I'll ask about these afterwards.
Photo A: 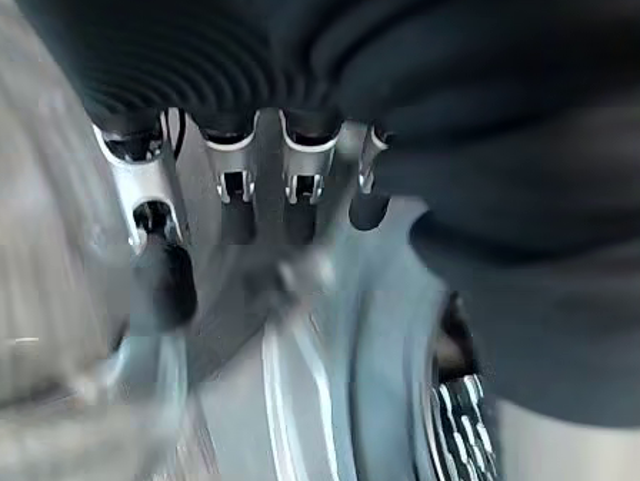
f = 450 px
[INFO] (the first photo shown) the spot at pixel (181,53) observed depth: 8.0 centimeters
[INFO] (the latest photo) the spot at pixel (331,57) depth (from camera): 7.1 centimeters
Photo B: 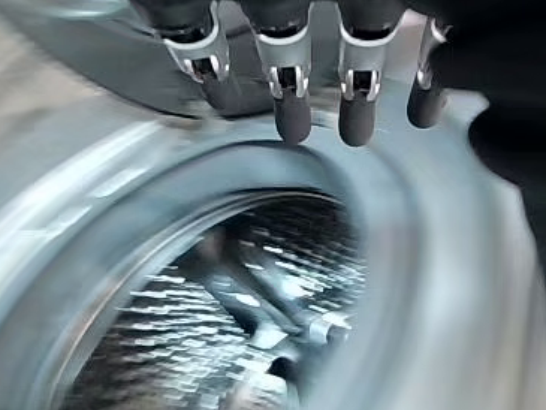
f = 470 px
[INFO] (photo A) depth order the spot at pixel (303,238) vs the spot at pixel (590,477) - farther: The spot at pixel (303,238)
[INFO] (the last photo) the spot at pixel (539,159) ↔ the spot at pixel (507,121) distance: 0.8 centimeters
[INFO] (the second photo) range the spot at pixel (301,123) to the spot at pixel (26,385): 32.0 centimeters
